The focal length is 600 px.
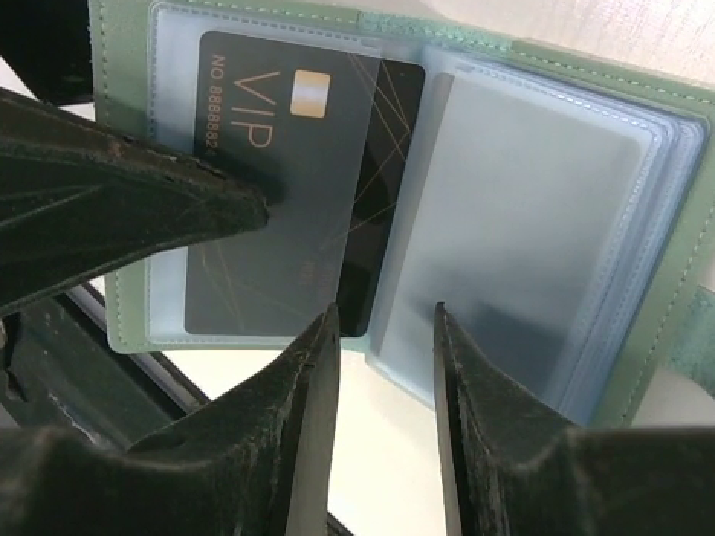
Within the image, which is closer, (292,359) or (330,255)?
(292,359)

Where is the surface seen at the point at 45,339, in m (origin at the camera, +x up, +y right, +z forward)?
(-0.041, -0.178, 0.359)

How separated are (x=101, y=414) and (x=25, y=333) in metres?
0.078

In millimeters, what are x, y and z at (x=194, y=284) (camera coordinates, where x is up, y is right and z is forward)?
(-4, -44, 168)

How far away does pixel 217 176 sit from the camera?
143mm

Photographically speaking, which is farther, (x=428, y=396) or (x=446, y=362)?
(x=428, y=396)

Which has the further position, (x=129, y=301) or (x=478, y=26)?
(x=129, y=301)

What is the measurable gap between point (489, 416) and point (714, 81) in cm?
8.8

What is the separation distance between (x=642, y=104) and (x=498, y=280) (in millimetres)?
53

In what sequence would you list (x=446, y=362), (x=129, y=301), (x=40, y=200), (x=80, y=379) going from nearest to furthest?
(x=446, y=362) < (x=40, y=200) < (x=129, y=301) < (x=80, y=379)

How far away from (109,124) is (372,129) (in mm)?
62

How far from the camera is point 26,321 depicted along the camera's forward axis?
36.7 cm

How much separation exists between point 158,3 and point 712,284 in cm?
13.7

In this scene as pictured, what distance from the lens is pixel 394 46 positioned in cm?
14.5

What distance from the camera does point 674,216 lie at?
0.402ft

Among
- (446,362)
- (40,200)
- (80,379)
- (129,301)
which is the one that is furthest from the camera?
(80,379)

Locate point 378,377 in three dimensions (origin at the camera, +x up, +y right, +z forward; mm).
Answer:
(-37, 7, 203)

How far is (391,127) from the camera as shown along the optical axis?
0.502 ft

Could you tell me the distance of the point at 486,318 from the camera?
0.506ft

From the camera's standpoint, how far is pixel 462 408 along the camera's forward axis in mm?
89

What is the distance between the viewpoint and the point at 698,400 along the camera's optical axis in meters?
0.138

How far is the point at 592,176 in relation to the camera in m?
0.127

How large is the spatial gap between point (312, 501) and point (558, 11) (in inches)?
4.58
